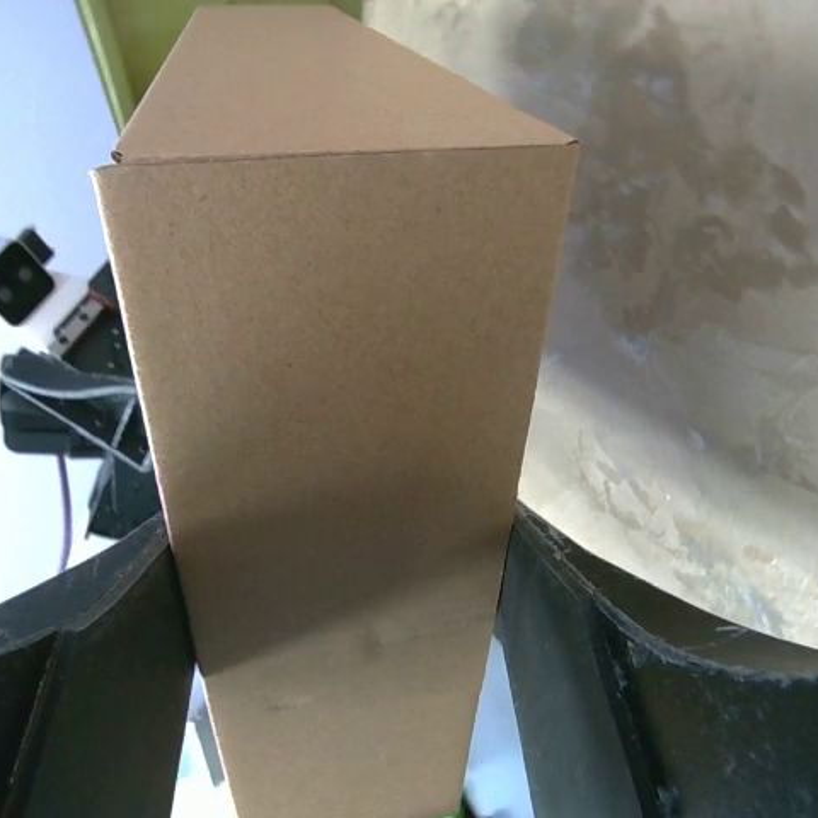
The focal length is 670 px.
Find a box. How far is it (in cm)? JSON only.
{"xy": [336, 220], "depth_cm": 8.4}
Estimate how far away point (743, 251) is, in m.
0.216
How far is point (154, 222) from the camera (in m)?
0.080
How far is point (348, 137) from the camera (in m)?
0.085
